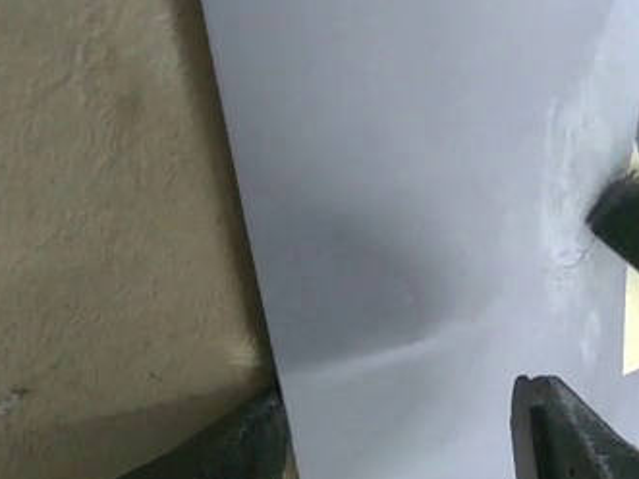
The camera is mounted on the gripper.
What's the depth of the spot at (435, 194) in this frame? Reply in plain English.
Around 14.9 cm.
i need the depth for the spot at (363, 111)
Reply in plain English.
Looks like 13.2 cm.
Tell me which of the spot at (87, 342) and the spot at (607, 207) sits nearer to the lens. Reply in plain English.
The spot at (87, 342) is nearer the lens.
